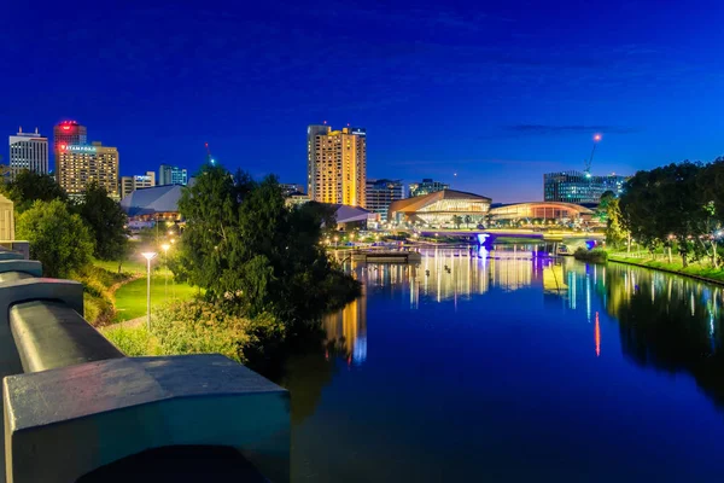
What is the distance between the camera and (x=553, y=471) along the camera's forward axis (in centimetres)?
1365

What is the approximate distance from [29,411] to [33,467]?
158mm

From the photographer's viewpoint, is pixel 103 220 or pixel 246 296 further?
pixel 103 220

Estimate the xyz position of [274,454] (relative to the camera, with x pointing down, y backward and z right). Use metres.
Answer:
(0.72, -2.06, -0.30)

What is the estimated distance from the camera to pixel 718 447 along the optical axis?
15.1 metres

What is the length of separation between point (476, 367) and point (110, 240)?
87.8ft

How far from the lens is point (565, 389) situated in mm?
19922

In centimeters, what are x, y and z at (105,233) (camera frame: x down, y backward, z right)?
(-51, -3941, -1661)

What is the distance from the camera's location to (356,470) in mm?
13438

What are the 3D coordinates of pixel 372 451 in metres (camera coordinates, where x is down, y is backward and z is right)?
(5.01, -14.55, 0.25)

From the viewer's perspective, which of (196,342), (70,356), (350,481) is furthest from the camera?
(196,342)

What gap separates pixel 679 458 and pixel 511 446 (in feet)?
12.9

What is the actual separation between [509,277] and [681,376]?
32.8m

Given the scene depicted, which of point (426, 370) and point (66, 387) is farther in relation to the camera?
point (426, 370)

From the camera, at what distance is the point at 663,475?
13555 mm

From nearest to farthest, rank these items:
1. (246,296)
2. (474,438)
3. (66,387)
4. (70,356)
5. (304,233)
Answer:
1. (66,387)
2. (70,356)
3. (474,438)
4. (246,296)
5. (304,233)

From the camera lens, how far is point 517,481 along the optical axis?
43.1 feet

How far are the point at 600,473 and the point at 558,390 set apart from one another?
6.33 meters

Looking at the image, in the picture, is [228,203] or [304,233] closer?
[228,203]

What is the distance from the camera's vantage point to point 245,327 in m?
23.7

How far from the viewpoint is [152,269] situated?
137 feet

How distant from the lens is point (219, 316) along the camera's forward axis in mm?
24391

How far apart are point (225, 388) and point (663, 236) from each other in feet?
192
